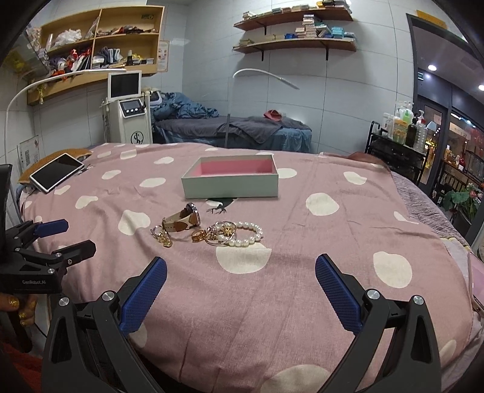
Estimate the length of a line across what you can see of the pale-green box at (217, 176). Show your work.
True span ≈ 19.5 cm
Edge pixels: (181, 178), (278, 175)
Span in the image = sqrt((278 - 181)^2 + (178 - 175)^2) = 97 px
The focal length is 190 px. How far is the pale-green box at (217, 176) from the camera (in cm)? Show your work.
Distance from the camera = focal length * true span / span in the image = 190 * 19.5 / 97 = 38.2 cm
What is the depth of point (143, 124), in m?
1.388
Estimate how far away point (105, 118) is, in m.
1.202
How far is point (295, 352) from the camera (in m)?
0.120
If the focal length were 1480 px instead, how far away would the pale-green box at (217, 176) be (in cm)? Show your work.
Distance from the camera = focal length * true span / span in the image = 1480 * 19.5 / 97 = 297.5 cm
